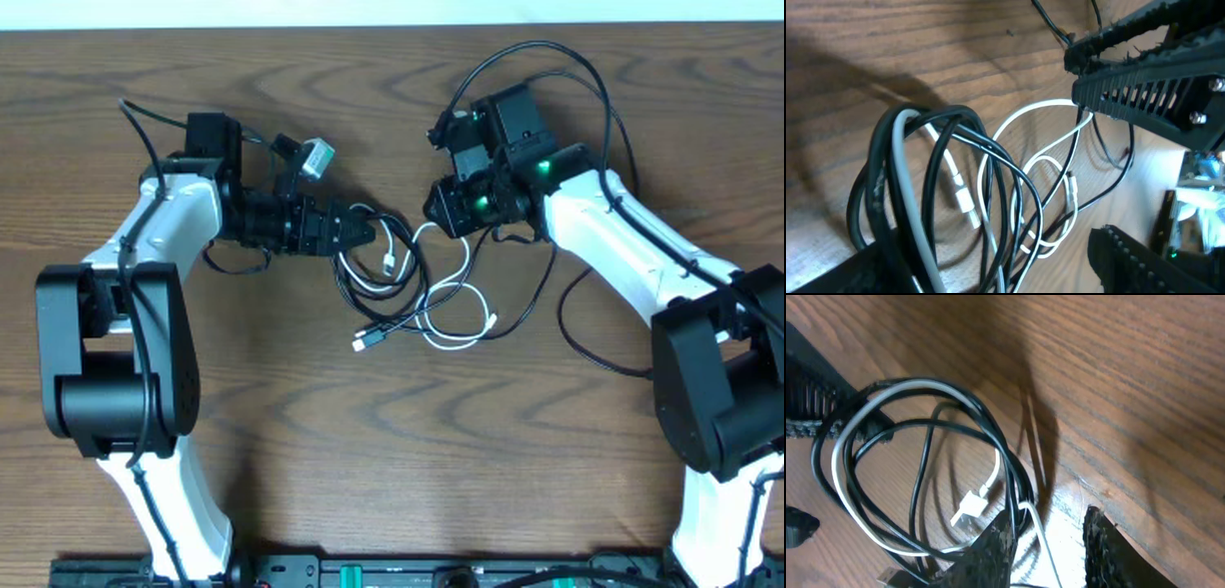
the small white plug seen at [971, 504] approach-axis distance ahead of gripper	0.081 m
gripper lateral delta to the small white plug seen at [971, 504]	0.052 m to the left
